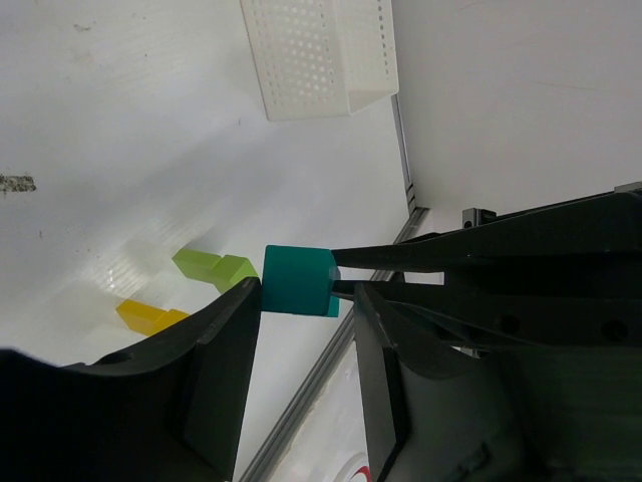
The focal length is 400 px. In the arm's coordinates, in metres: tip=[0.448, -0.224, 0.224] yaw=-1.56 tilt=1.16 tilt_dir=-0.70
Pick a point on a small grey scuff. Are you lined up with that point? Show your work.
Small grey scuff: pixel (10, 183)
Where the gripper would land, going straight down: (293, 286)
Error right in the picture ~ -0.025 m
Error up in the picture ~ 0.042 m
Picture right, in the arm's axes = (cos(yaw), sin(yaw)) = (cos(-1.56), sin(-1.56)) = (0.011, -1.000)
Picture up, in the arm's axes = (-sin(yaw), cos(yaw)) = (1.000, 0.011)
Move = error right * picture right + error up * picture up = -0.025 * (0.011, -1.000) + 0.042 * (1.000, 0.011) = (0.042, 0.025) m
Goal = tip + move = (0.448, -0.224) + (0.042, 0.025) = (0.490, -0.199) m
Length of the move = sqrt(0.042**2 + 0.025**2) = 0.049 m
Lined up (within 0.02 m)? 0.049 >= 0.02, so no
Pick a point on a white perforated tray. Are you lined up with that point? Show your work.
White perforated tray: pixel (324, 52)
Where the gripper would land, going straight down: (293, 286)
Error right in the picture ~ 0.189 m
Error up in the picture ~ 0.165 m
Picture right, in the arm's axes = (cos(yaw), sin(yaw)) = (cos(-1.56), sin(-1.56)) = (0.011, -1.000)
Picture up, in the arm's axes = (-sin(yaw), cos(yaw)) = (1.000, 0.011)
Move = error right * picture right + error up * picture up = 0.189 * (0.011, -1.000) + 0.165 * (1.000, 0.011) = (0.167, -0.187) m
Goal = tip + move = (0.448, -0.224) + (0.167, -0.187) = (0.615, -0.411) m
Length of the move = sqrt(0.167**2 + (-0.187)**2) = 0.251 m
Lined up (within 0.02 m)? 0.251 >= 0.02, so no
